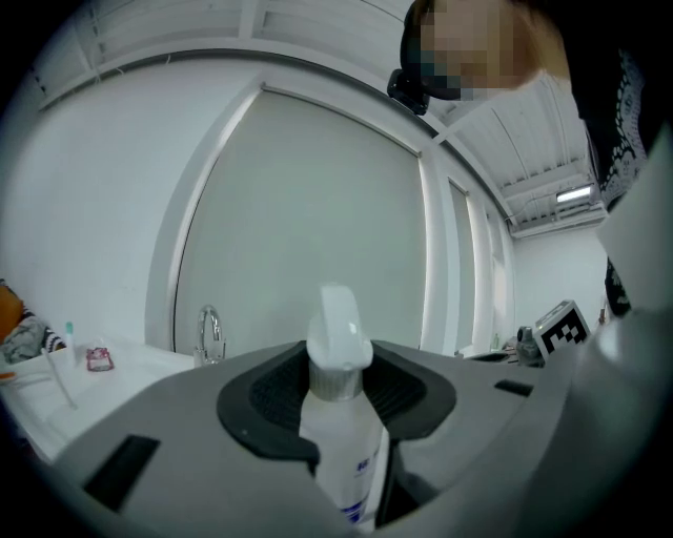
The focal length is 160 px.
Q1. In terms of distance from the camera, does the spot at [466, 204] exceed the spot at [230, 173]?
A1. yes

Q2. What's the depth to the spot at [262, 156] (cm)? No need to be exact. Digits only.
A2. 73

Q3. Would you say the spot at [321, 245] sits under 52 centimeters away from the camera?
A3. no

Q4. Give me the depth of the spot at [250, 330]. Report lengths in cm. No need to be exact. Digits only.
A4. 66

